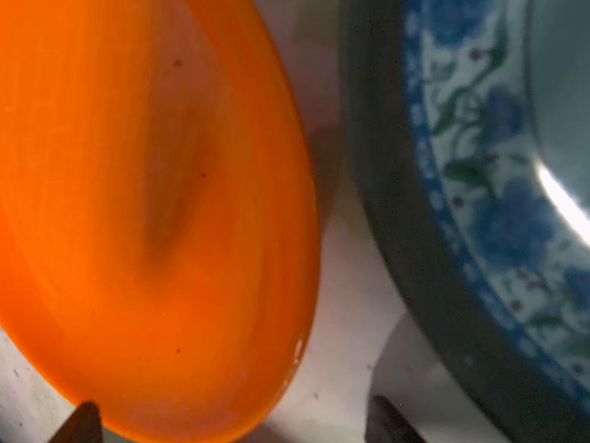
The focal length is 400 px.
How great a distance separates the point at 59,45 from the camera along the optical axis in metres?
0.10

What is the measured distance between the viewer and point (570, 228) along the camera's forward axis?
72 mm

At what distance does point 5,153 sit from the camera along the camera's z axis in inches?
4.70

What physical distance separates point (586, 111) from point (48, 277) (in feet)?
0.49

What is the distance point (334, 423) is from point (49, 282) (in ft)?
0.34

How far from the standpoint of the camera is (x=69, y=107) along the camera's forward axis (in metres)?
0.10

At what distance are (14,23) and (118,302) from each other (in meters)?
0.08

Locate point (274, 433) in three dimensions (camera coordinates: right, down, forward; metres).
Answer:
(-0.007, 0.059, 0.124)

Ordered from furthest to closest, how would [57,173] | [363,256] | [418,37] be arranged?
[57,173] > [363,256] > [418,37]

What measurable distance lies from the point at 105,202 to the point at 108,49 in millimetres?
41

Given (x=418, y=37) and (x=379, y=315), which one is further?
(x=379, y=315)

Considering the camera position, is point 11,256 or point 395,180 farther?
point 11,256

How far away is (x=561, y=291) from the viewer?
7.4cm

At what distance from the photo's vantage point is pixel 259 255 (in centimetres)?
9.3

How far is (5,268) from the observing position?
0.439 feet

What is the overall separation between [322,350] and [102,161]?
3.00 inches

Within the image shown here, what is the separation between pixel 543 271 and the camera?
74mm

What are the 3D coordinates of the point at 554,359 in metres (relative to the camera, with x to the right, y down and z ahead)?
(0.041, 0.020, 0.074)

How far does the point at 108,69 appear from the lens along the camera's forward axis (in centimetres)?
9.3

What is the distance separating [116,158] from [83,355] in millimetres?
71

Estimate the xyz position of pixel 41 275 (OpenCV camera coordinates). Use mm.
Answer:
(-92, 19, 132)

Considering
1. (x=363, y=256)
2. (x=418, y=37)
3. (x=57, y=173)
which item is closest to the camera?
(x=418, y=37)
